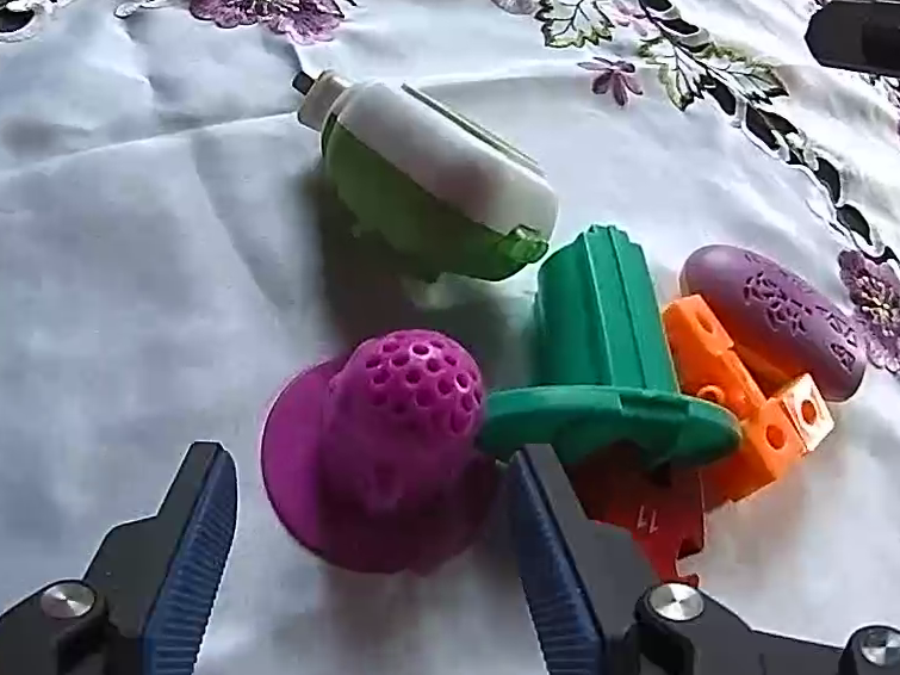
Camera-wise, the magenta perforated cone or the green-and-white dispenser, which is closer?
The magenta perforated cone.
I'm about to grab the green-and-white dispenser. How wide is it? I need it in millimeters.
~36 mm.
